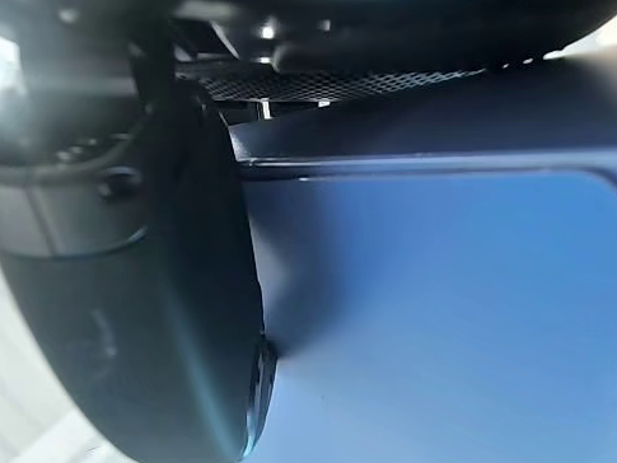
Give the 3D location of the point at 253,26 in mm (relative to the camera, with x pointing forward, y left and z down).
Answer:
(61, 9, -33)

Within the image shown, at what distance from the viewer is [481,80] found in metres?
0.08

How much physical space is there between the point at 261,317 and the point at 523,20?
0.08 metres

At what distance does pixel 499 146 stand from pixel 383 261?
0.094 feet

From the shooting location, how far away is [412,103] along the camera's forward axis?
81 millimetres

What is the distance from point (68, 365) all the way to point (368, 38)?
75 millimetres

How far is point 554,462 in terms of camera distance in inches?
3.12

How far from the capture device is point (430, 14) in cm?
6.2

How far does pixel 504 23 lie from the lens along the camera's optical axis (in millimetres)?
66

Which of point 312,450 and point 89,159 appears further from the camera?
point 312,450

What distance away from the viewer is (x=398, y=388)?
0.290 feet

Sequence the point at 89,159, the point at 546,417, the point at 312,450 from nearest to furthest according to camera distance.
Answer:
the point at 89,159 < the point at 546,417 < the point at 312,450

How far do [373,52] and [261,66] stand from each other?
22 millimetres

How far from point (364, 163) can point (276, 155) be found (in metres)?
0.02

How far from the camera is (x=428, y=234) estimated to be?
0.213 feet

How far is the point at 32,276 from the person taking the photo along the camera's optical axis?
0.06 meters

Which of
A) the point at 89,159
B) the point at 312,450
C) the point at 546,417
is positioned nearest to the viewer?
the point at 89,159

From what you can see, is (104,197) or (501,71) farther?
(501,71)

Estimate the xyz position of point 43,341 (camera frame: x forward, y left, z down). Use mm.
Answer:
(65, 42, 17)

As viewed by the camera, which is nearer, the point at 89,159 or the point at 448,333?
the point at 89,159

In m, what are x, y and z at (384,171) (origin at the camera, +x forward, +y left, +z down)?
(0.062, -0.012, -0.010)

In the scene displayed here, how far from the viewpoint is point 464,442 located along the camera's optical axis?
8.8 centimetres
